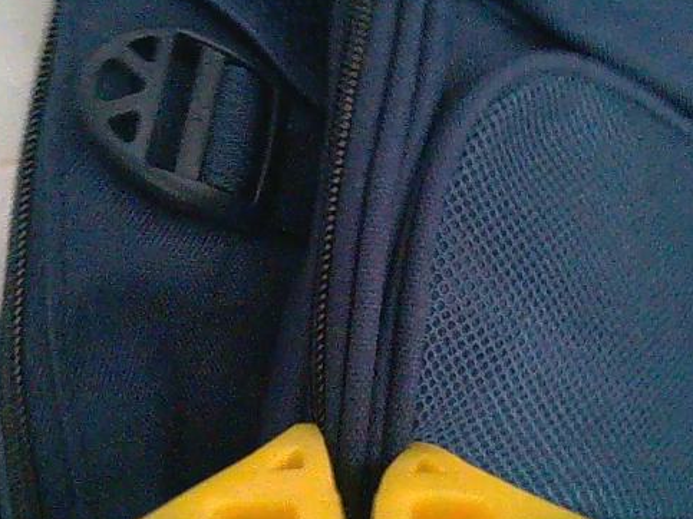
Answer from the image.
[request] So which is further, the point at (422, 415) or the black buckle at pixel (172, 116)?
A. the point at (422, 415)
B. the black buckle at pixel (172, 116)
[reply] B
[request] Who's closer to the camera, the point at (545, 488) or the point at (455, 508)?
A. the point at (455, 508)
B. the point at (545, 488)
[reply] A
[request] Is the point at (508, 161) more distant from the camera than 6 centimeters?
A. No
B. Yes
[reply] B
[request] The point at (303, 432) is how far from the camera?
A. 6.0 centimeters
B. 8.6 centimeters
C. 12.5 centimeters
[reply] B
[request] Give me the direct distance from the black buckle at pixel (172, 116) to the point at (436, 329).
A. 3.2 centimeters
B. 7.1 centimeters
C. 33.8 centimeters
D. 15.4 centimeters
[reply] B
